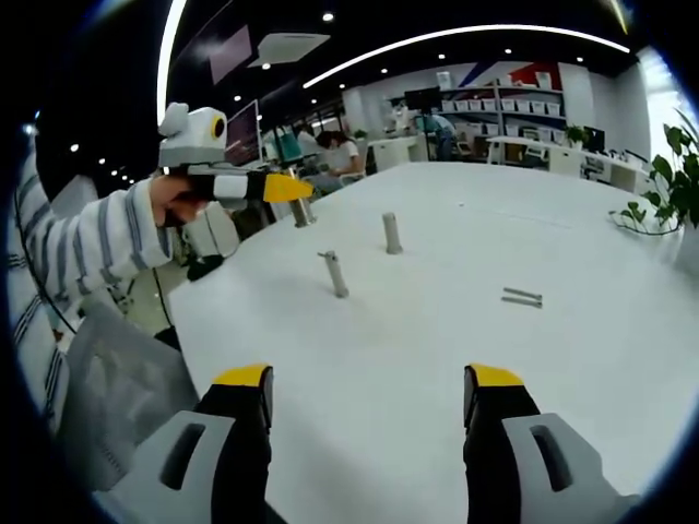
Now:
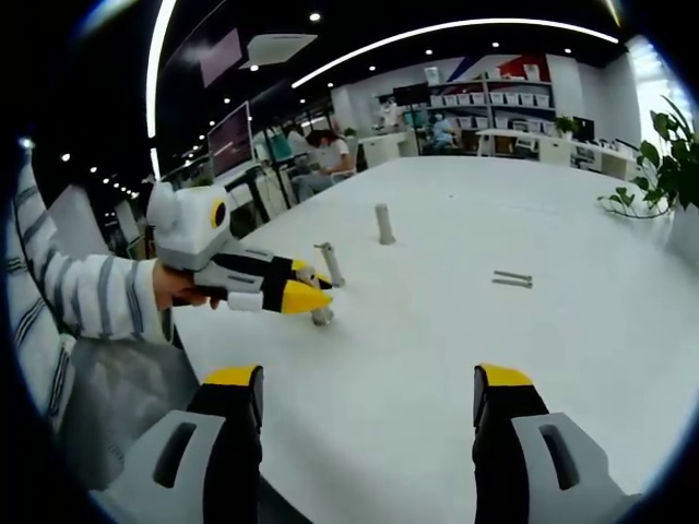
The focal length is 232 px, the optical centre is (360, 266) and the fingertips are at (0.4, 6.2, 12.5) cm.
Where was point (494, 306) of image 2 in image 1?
[500, 322]
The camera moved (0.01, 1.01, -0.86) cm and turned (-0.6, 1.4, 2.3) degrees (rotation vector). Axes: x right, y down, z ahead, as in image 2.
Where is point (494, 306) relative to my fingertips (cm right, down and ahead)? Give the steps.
Match in image 1: (500, 322)
Lens distortion: too large to triangulate
Depth by eye ≈ 21.9 cm
Right of the camera ≈ 14.5 cm
Down from the camera ≈ 4.3 cm
From the fingertips = (right, down, depth) - fingertips = (14.5, 4.3, 21.9) - (0.4, 6.2, 12.5) = (14.1, -1.9, 9.4) cm
Would closing now pinch that exact spot? no
